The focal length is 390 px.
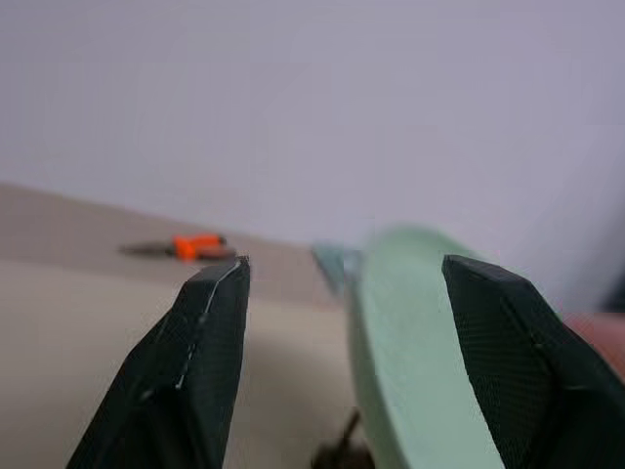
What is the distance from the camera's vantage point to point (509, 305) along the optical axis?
0.230 ft

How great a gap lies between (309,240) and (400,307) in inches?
21.36

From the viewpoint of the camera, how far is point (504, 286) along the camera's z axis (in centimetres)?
7.5

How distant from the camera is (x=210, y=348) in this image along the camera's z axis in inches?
2.64

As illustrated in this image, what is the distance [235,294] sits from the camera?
8.8 cm

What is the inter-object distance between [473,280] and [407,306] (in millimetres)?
136

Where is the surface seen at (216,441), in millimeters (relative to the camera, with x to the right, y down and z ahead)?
(-17, 36, 67)

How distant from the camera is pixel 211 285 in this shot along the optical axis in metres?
0.075

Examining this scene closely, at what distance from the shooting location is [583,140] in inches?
32.11

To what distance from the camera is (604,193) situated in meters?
0.861

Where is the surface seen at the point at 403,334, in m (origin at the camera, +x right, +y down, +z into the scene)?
(0.047, 0.051, 0.200)

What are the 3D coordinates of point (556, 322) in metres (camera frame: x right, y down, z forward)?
(0.043, 0.015, 0.067)

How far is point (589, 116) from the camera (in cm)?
80.4

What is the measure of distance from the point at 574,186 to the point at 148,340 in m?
0.998

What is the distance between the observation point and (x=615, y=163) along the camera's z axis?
84.2 centimetres

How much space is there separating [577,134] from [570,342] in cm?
94.2

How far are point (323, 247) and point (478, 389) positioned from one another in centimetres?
68.3
